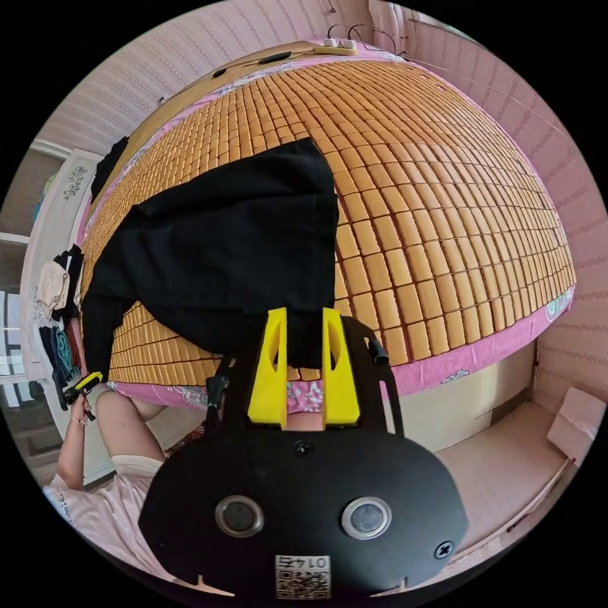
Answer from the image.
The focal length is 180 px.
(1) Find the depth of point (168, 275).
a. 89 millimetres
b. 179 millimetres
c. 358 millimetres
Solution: b
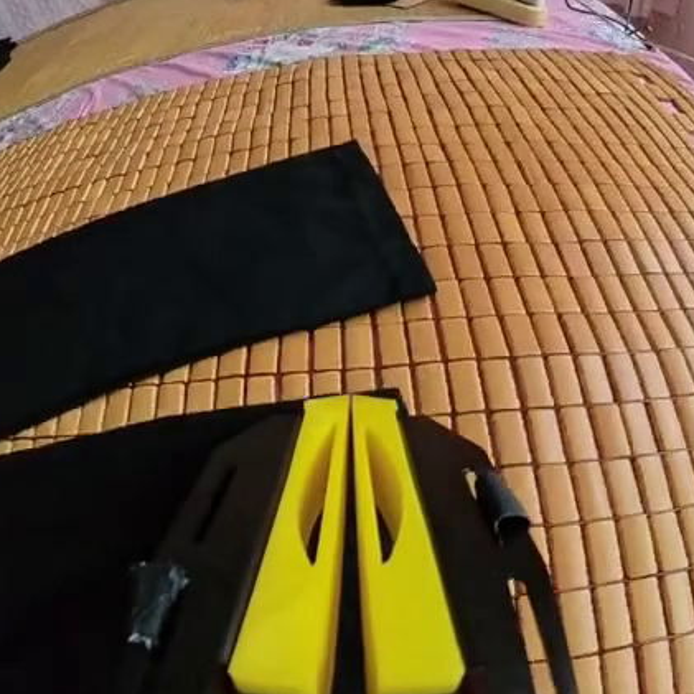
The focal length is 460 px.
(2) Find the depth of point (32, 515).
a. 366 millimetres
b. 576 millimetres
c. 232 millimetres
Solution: c
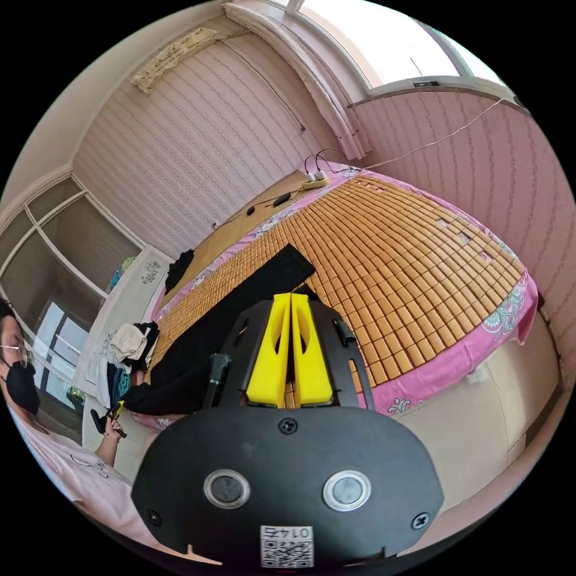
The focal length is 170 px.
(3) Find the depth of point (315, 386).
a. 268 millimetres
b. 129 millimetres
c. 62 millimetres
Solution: c
